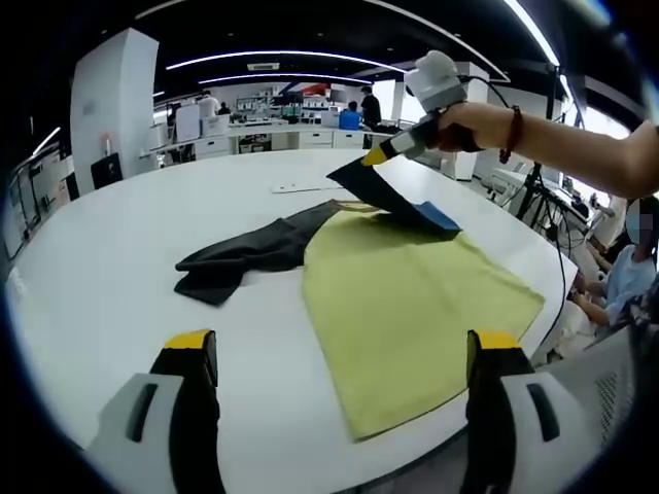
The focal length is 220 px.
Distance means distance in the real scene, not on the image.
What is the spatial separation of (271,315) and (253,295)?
40 mm

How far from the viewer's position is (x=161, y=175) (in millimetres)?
704

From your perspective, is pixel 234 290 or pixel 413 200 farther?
pixel 413 200

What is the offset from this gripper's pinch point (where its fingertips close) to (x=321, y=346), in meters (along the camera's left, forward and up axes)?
(0.016, 0.082, -0.057)

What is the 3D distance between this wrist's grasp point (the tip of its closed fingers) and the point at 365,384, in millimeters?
99

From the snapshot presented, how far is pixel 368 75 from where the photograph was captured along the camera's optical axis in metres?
5.571

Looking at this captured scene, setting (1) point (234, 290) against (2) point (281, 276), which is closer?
(1) point (234, 290)

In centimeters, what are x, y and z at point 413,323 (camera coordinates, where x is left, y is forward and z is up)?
(-8.8, 23.4, -9.6)

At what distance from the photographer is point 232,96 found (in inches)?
195.66

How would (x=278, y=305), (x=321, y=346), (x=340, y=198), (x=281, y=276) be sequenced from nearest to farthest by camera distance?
(x=321, y=346) → (x=278, y=305) → (x=281, y=276) → (x=340, y=198)

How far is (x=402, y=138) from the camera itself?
0.791ft

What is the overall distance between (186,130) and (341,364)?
2.468 meters

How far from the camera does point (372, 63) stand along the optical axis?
4.255 meters

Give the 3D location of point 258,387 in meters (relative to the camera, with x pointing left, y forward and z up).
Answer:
(0.075, 0.159, -0.135)

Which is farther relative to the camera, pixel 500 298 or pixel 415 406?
pixel 500 298

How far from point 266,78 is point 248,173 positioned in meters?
6.762

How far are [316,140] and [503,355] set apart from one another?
2532 millimetres

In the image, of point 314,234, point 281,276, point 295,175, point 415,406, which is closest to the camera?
point 415,406

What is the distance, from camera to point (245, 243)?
0.309 metres

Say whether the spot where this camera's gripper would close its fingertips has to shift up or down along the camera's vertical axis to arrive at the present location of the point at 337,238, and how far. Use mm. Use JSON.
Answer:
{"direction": "up", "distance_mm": 58}

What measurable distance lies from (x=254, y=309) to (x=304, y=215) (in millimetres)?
229

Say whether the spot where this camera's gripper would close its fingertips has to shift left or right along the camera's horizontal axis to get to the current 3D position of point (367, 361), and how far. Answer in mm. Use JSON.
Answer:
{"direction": "right", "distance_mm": 30}

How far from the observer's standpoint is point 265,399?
15.0cm

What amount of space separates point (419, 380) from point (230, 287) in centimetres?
24.9

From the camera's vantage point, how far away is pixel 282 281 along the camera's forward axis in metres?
0.282

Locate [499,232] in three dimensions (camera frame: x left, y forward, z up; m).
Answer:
(-0.427, 0.464, 0.028)

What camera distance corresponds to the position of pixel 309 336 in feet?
0.710
